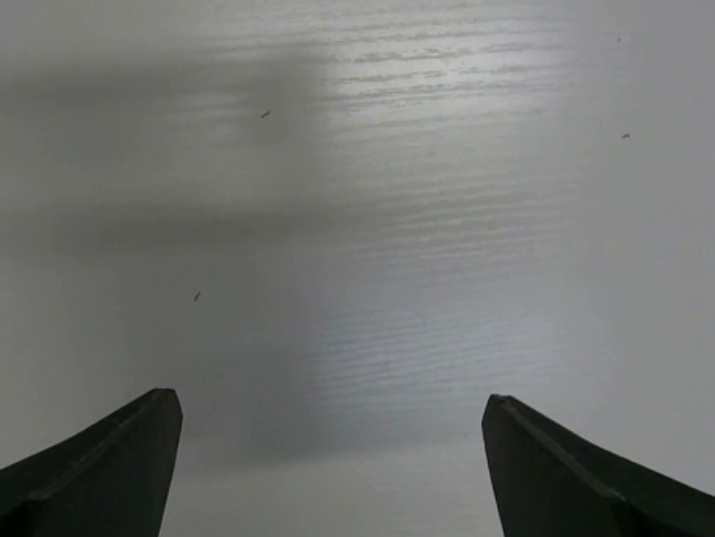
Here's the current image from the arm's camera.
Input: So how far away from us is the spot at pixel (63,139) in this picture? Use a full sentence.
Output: Along the camera's viewing axis, the spot at pixel (63,139) is 201 mm out.
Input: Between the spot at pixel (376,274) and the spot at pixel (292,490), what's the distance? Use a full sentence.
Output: The direct distance between the spot at pixel (376,274) and the spot at pixel (292,490) works out to 95 mm.
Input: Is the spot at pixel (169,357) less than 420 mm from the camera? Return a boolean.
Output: true
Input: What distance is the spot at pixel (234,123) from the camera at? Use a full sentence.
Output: The distance between the camera and the spot at pixel (234,123) comes out to 206 mm.
